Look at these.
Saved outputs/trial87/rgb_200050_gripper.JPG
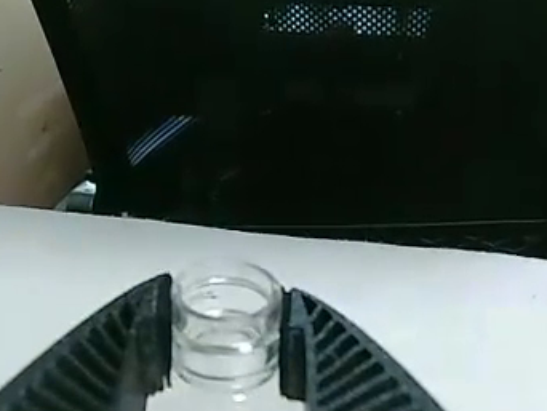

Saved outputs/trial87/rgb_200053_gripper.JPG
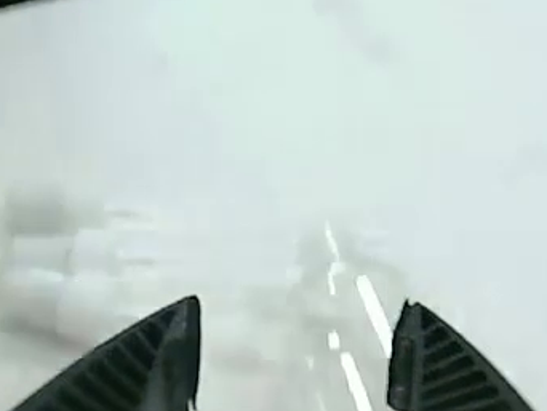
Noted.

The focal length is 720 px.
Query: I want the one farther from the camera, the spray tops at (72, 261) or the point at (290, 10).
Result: the point at (290, 10)
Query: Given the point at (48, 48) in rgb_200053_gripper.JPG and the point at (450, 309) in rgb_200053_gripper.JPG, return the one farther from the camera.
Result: the point at (48, 48) in rgb_200053_gripper.JPG
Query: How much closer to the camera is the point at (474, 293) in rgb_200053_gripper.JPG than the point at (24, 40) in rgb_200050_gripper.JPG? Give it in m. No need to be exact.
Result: 0.96 metres
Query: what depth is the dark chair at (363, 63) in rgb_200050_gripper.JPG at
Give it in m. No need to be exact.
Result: 0.45 metres
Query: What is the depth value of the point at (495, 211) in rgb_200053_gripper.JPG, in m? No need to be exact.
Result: 0.29 metres
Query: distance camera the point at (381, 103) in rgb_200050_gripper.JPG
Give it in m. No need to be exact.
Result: 0.46 metres
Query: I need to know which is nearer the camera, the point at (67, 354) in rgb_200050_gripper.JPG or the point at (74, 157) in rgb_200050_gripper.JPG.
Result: the point at (67, 354) in rgb_200050_gripper.JPG
